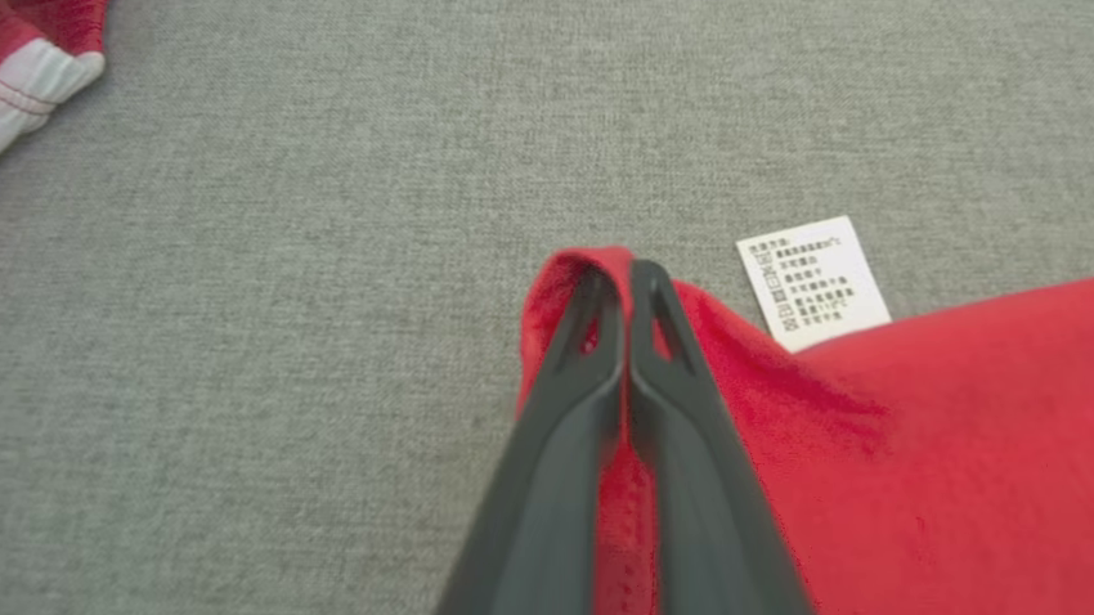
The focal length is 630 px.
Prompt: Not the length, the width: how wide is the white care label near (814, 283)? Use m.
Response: 0.025 metres.

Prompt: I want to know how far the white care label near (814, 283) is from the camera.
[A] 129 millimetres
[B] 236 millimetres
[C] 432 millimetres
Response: A

